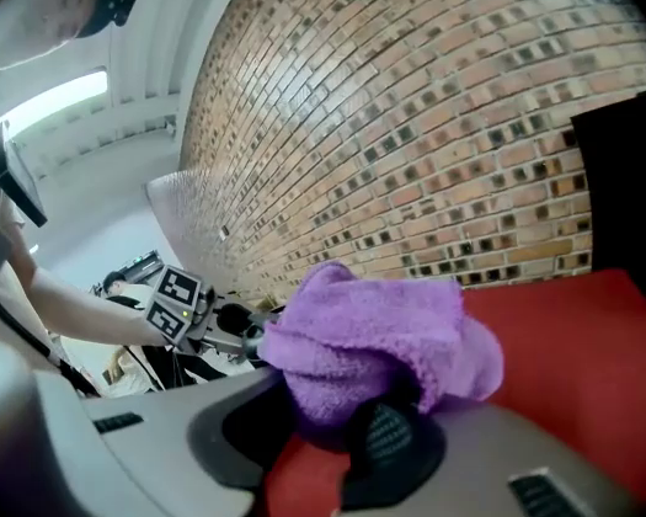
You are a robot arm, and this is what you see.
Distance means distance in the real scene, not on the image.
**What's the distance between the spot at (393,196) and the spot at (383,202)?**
5 cm

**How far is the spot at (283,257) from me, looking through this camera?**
128 cm

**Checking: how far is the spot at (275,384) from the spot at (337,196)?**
79 cm

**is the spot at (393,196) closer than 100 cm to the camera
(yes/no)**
yes

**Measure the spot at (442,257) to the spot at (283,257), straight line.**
97 cm

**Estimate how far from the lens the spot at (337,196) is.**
79 cm

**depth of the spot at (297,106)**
68 cm

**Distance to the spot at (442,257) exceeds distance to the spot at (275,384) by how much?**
55 cm

